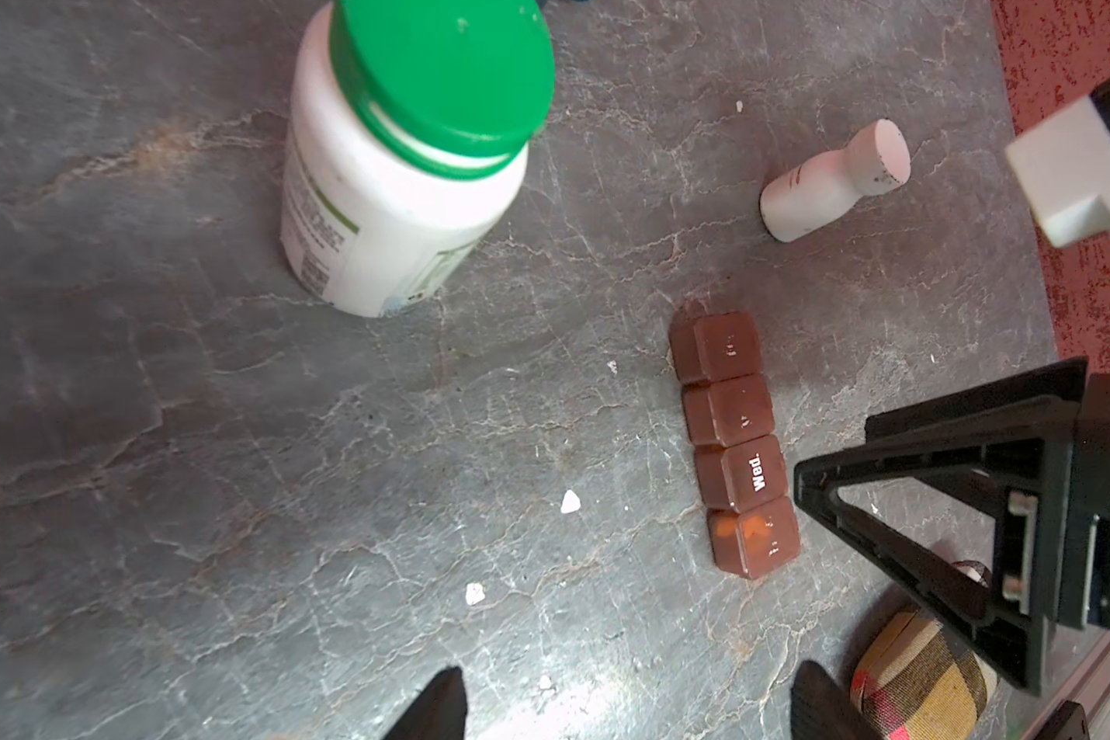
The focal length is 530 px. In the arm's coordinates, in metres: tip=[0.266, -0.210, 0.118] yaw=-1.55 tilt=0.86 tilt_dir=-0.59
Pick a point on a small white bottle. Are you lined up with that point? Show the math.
Small white bottle: pixel (424, 79)
Where the gripper would land if lowered straight down: (448, 607)
Offset right in the image ≈ -0.041 m
Offset up in the image ≈ 0.100 m
Image right, in the arm's axes = (cos(yaw), sin(yaw)) = (cos(-1.55), sin(-1.55)) = (0.021, -1.000)
Image up, in the arm's axes = (-sin(yaw), cos(yaw)) = (1.000, 0.021)
Move = offset right × image right + offset up × image up = -0.041 × (0.021, -1.000) + 0.100 × (1.000, 0.021) = (0.099, 0.043) m
Goal = tip + move = (0.266, -0.210) + (0.099, 0.043) = (0.365, -0.167) m
Length of the move = √(0.099² + 0.043²) = 0.108 m
Lined up (within 0.02 m)? 0.108 ≥ 0.02, so no
